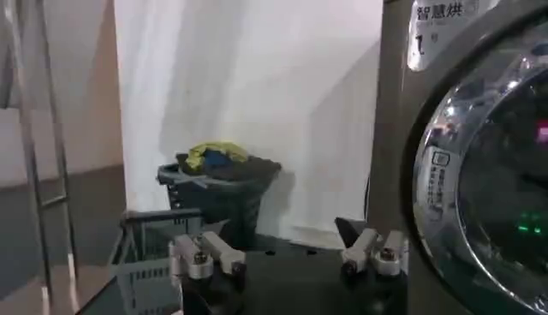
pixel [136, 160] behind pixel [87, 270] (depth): 0.59 m.
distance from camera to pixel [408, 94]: 0.50 m.
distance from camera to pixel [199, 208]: 1.21 m.
